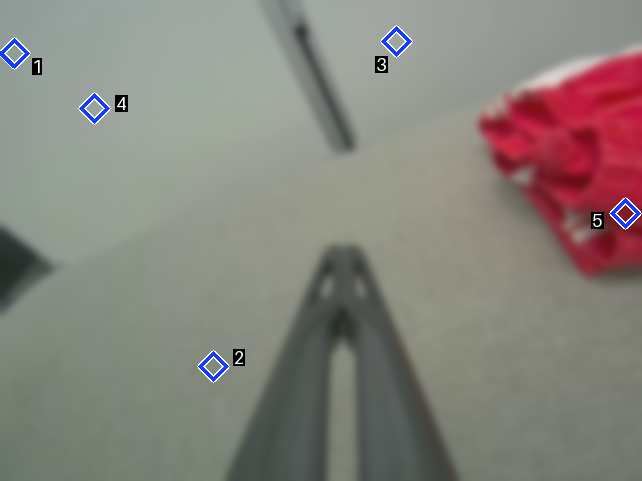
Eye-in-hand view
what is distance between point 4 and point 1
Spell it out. One hundred sixty-five millimetres
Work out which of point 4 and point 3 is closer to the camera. Point 3
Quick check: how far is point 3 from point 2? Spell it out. Five hundred ninety-two millimetres
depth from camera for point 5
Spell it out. One hundred thirty-three millimetres
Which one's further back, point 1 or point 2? Point 1
